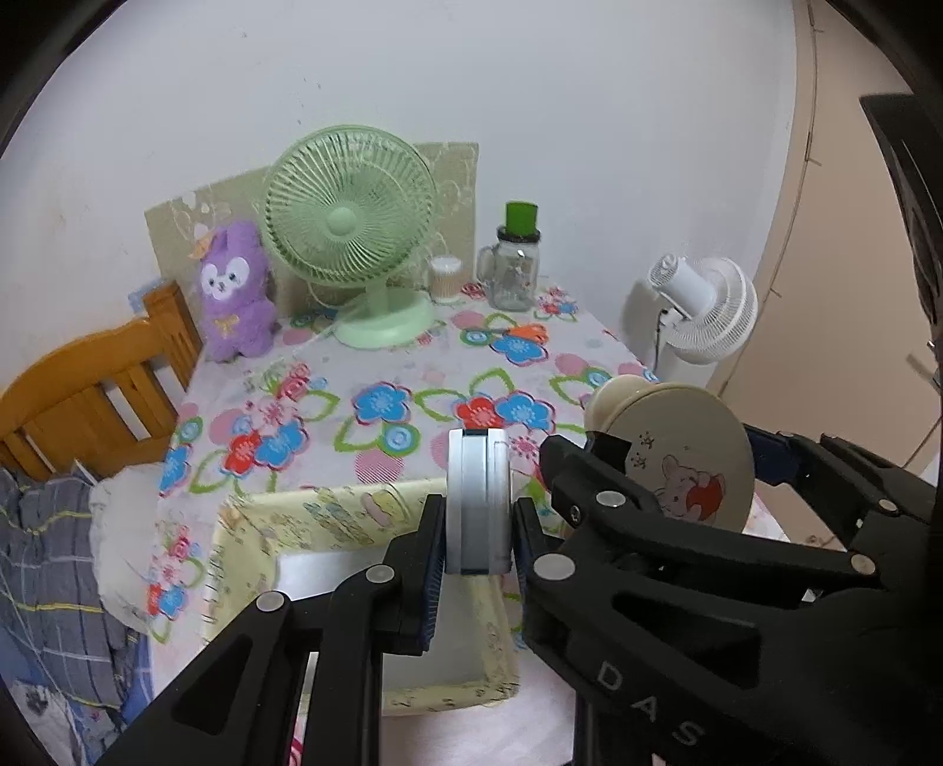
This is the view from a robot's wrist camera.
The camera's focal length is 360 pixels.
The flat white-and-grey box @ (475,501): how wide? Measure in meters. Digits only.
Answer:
0.019
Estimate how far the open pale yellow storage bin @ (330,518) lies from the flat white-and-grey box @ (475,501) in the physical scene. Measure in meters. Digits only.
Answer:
0.190
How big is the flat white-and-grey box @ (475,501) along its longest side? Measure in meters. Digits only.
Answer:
0.044
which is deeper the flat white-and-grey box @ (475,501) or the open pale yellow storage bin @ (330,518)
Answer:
open pale yellow storage bin
